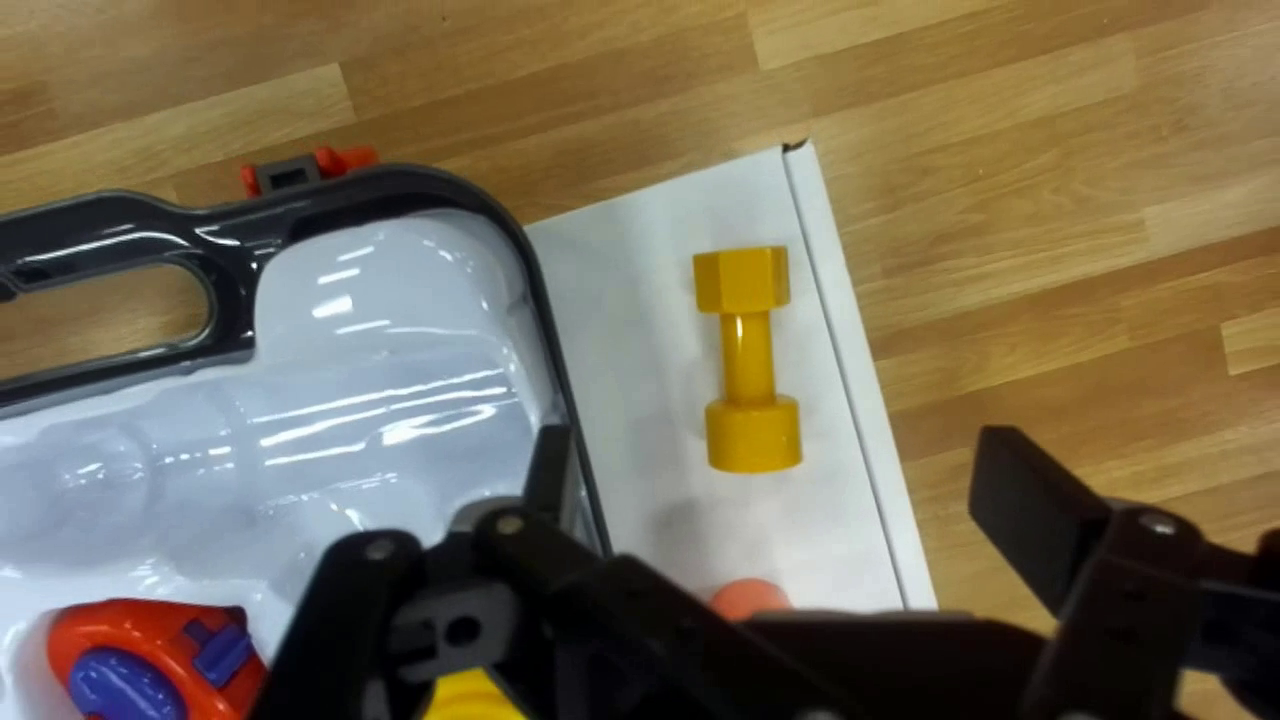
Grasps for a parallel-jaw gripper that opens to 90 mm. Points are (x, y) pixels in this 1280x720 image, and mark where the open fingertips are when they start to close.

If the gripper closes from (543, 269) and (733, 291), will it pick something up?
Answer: No

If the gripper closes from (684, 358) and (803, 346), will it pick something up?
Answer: Yes

